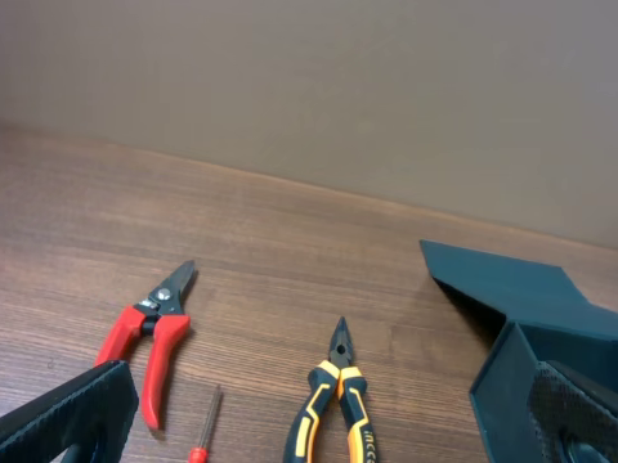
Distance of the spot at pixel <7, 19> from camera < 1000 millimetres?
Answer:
yes
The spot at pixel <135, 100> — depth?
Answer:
59.1 centimetres
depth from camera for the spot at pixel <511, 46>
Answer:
50.8 centimetres
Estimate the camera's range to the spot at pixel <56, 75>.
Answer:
58.3 centimetres
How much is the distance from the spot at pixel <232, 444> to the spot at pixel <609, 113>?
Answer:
60.6 centimetres
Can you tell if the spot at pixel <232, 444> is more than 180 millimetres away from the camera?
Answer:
yes
